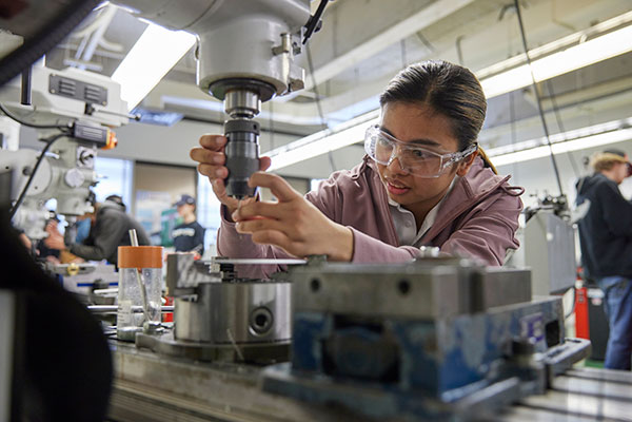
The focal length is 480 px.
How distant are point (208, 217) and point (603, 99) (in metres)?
5.83

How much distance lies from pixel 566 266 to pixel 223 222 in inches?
77.1

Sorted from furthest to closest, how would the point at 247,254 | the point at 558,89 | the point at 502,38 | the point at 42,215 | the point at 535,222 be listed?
the point at 558,89
the point at 502,38
the point at 535,222
the point at 42,215
the point at 247,254

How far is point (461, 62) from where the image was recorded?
488cm

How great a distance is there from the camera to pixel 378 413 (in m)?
0.40

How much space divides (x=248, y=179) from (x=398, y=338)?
400mm

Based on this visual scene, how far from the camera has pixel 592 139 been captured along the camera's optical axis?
178 inches

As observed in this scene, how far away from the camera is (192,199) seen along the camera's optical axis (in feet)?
19.3

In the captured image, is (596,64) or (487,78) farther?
(596,64)

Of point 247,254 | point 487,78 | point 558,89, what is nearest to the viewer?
point 247,254

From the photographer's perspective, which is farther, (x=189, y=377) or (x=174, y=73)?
(x=174, y=73)

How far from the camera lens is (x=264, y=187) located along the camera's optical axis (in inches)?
28.9

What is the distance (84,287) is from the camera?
2.53 m

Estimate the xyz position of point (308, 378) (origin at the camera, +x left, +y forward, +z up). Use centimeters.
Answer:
(1, 47, -16)

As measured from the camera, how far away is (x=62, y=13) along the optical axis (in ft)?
1.96

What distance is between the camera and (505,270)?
1.89ft

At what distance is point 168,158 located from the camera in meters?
7.10

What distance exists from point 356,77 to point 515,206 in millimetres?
5200

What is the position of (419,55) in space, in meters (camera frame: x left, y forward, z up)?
(-1.16, 5.33, 1.74)

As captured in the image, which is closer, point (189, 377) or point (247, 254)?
point (189, 377)

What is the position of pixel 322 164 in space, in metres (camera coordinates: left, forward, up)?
(-0.12, 8.59, 0.85)

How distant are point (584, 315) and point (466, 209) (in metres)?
4.07

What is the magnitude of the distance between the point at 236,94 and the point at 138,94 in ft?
4.28
